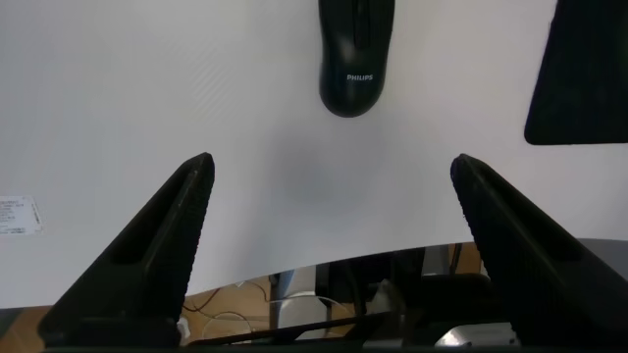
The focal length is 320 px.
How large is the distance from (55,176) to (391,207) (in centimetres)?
31.9

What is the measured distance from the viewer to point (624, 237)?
0.380 meters

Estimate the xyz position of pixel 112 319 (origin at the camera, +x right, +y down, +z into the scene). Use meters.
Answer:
(-0.038, 0.028, 0.062)

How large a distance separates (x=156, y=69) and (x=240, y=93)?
2.80 inches

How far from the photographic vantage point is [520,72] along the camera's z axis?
0.295 metres

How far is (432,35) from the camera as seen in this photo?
0.905ft

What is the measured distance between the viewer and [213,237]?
12.63 inches

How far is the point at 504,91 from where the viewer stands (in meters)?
0.301

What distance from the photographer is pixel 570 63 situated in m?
0.296

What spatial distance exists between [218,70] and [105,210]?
0.563 ft

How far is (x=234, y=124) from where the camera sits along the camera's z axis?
284mm

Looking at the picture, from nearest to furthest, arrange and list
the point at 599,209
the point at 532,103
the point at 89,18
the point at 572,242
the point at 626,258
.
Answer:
the point at 572,242, the point at 89,18, the point at 532,103, the point at 599,209, the point at 626,258

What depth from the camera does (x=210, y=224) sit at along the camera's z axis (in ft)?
1.034

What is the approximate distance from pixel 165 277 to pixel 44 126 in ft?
0.902

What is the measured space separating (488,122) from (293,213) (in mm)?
212

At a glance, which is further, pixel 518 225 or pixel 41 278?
pixel 41 278

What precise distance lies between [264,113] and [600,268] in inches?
9.80

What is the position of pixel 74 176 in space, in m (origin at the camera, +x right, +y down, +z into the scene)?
(-0.212, 0.001, 0.284)

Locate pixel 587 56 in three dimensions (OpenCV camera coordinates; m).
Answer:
(0.263, -0.112, 0.296)

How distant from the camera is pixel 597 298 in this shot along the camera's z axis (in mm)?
64

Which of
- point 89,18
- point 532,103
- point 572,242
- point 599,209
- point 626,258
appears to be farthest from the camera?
point 626,258

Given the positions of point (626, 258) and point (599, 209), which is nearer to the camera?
point (599, 209)

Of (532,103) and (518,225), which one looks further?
(532,103)
